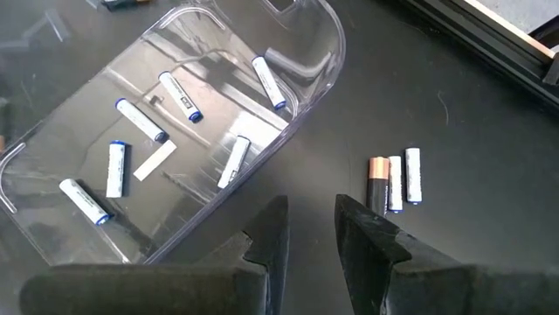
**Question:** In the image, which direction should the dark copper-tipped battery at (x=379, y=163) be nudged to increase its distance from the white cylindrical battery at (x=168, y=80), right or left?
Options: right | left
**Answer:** right

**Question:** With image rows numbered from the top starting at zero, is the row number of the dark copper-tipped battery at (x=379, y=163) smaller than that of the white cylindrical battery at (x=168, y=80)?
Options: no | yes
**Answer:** no

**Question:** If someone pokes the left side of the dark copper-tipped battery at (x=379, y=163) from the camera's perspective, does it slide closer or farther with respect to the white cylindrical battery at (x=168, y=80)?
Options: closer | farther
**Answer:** farther

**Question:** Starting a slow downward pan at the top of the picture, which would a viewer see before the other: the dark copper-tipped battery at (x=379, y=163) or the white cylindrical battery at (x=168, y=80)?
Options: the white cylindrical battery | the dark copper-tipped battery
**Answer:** the white cylindrical battery

